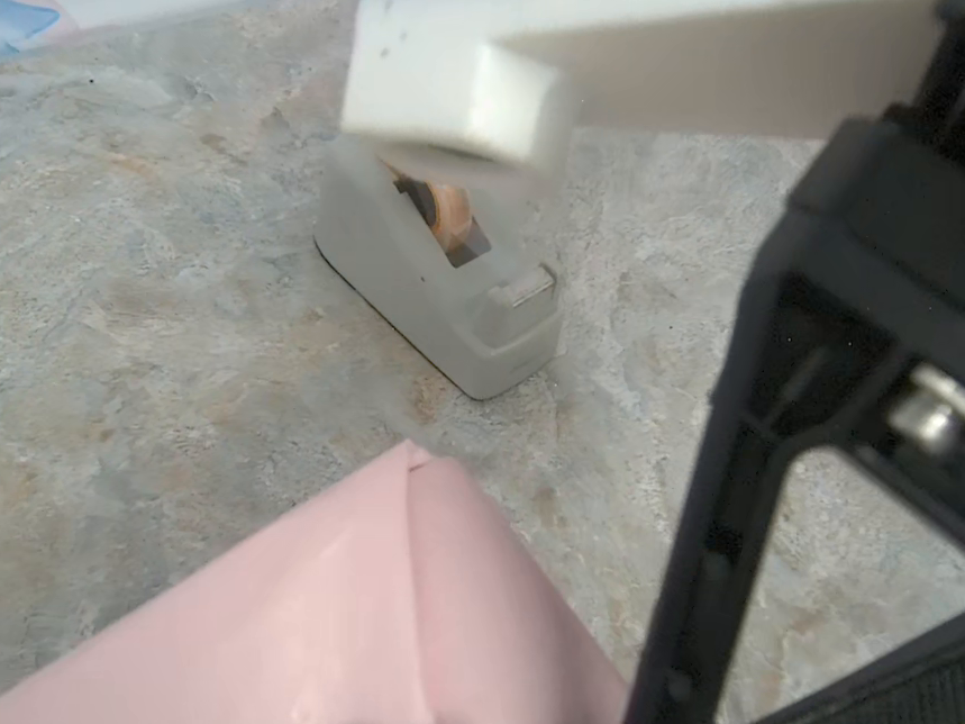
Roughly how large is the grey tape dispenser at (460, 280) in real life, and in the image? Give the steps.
Actual size ≈ 12.0 cm
Edge pixels: (329, 155), (546, 362)
Size in pixels = √((546 − 329)² + (362 − 155)²) = 300 px
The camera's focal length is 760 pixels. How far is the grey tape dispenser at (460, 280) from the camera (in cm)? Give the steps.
Depth = focal length × actual size ÷ size in pixels = 760 × 12.0 ÷ 300 = 30.4 cm
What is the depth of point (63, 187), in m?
0.34
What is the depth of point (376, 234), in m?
0.31
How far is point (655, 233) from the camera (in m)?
0.40
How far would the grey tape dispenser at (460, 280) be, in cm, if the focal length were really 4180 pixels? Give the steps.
Depth = focal length × actual size ÷ size in pixels = 4180 × 12.0 ÷ 300 = 167.2 cm
